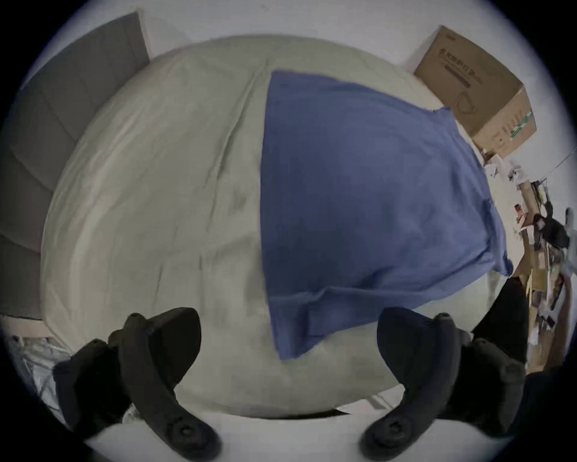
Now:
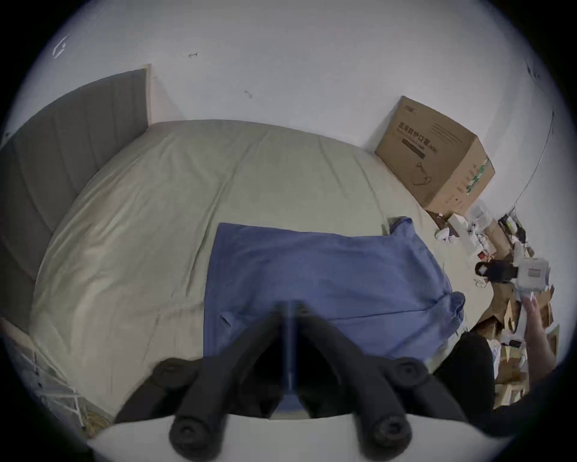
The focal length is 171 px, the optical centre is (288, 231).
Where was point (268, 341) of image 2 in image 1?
on the gripper
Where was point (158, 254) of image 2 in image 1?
[174, 148]
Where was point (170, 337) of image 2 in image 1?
[195, 261]
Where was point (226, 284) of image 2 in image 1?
[283, 169]
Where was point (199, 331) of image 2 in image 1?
[243, 244]
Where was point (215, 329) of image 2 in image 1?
[271, 237]
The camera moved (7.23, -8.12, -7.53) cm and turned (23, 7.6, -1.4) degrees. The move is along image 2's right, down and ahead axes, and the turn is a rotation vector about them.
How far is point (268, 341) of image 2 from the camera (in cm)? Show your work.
In image 1: it moves with the camera, so can't triangulate
Depth by eye ≈ 6.9 cm
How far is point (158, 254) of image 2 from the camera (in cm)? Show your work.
In image 1: (174, 148)
Lens distortion: too large to triangulate
Depth by eye ≈ 25.7 cm
